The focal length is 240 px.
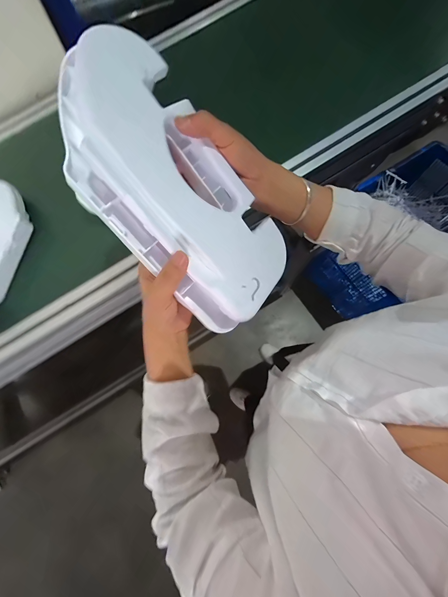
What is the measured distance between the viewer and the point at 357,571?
14.8cm

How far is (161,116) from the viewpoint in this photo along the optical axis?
8.24 inches

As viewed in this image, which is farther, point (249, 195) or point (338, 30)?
point (338, 30)

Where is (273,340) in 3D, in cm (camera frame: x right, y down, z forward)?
(31.0, 26.4, 149.8)

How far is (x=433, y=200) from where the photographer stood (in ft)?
4.246

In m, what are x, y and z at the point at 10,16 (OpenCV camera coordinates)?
(-0.403, -0.531, 0.453)

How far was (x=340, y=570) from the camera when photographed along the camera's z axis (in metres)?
0.154

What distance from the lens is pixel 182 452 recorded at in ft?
0.883

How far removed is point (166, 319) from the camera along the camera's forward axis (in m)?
0.256

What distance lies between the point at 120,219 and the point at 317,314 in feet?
4.919

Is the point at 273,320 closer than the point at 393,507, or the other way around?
the point at 393,507

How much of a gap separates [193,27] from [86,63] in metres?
0.954

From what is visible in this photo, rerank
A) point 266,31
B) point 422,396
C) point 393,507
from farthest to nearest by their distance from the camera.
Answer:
1. point 266,31
2. point 422,396
3. point 393,507

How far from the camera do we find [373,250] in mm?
327

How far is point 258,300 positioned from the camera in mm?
262

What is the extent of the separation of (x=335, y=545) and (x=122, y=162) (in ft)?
1.043

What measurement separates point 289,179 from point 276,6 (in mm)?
799

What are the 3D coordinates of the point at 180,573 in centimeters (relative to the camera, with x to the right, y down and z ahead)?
(-4.2, 26.2, 22.9)

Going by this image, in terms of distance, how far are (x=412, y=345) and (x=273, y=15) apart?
1.004m

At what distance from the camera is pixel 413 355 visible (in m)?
0.215

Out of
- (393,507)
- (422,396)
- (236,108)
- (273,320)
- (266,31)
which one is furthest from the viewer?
(273,320)

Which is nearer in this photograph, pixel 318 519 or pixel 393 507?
pixel 393 507

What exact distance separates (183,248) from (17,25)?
2.123 ft
